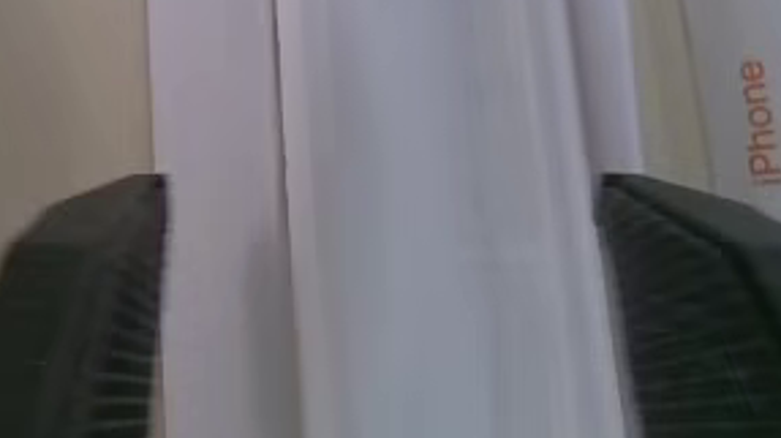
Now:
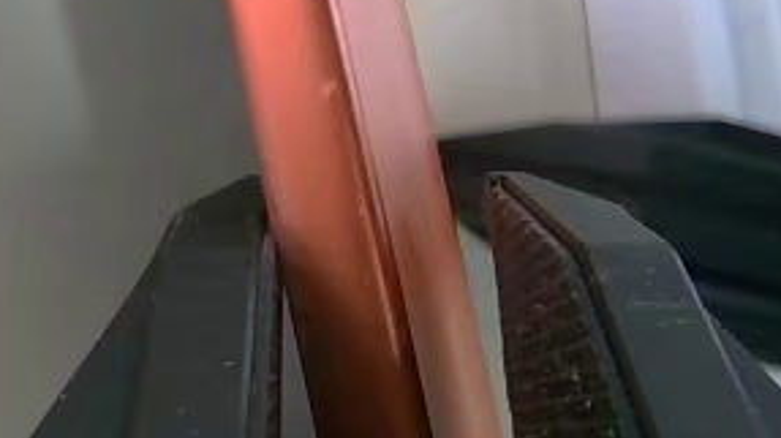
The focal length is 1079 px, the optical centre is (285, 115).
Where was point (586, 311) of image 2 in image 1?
on the gripper
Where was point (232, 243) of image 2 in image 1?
on the gripper
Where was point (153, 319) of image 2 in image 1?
on the gripper
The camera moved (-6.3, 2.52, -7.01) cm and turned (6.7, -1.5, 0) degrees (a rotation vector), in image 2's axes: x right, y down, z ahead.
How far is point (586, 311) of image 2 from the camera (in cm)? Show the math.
In image 1: it moves with the camera, so can't triangulate
Depth ≈ 7.2 cm
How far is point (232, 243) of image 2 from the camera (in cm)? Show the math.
In image 1: it moves with the camera, so can't triangulate
Depth ≈ 7.9 cm
